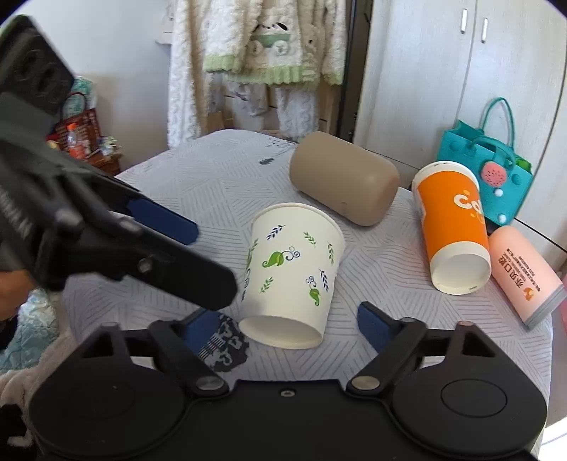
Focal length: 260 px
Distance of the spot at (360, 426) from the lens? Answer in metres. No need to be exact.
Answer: Around 0.04 metres
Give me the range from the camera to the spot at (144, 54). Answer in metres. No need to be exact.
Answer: Around 0.93 metres
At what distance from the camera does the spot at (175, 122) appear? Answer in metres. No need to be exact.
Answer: Around 0.83 metres
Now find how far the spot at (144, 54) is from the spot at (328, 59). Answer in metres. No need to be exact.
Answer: Around 0.95 metres
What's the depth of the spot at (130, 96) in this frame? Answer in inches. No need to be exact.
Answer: Around 40 inches
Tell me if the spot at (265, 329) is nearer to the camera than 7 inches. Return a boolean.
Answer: True
